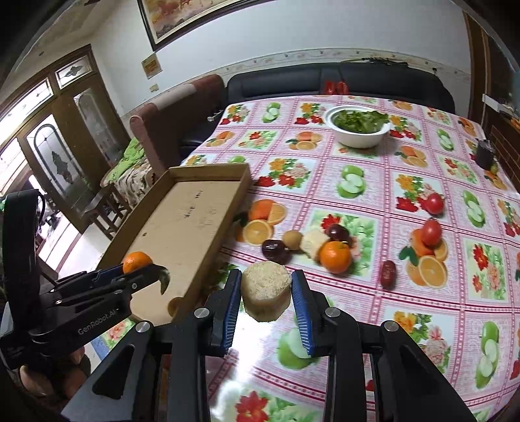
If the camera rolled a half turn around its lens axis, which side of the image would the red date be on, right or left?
left
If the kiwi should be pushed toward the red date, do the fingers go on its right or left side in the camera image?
left
